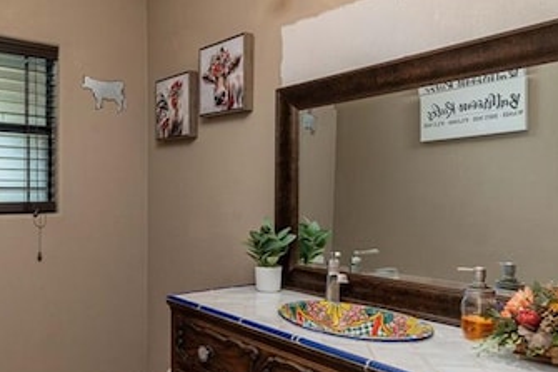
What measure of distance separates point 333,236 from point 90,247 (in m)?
1.44

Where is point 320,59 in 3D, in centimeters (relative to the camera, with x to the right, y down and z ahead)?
(14, -49, 195)

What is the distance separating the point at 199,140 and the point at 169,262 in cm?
72

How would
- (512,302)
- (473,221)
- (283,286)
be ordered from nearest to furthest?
(512,302) → (473,221) → (283,286)

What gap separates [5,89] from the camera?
90.6 inches

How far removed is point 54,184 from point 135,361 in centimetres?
117

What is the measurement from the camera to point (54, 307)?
2425 mm

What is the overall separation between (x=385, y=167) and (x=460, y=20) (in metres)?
0.49

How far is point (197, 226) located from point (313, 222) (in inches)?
30.2

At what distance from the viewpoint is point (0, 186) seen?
7.48 feet

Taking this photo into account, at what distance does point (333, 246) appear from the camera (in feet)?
6.18

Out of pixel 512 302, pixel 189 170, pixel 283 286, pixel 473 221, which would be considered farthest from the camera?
pixel 189 170

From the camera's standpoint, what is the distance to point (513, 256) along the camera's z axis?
150 cm

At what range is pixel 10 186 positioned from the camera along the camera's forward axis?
2.32 m

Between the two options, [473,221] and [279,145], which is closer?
[473,221]

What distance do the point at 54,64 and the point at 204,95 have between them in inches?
34.0

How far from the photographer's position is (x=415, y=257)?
1668 mm

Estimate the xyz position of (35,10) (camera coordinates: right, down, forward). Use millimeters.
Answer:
(-1274, -922, 2356)

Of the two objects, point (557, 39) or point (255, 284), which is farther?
point (255, 284)

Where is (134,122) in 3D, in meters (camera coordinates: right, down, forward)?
(-0.86, -0.38, 2.77)

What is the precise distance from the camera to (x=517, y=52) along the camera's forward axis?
147cm

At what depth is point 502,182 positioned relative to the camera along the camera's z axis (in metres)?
1.53

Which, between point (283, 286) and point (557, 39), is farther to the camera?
point (283, 286)
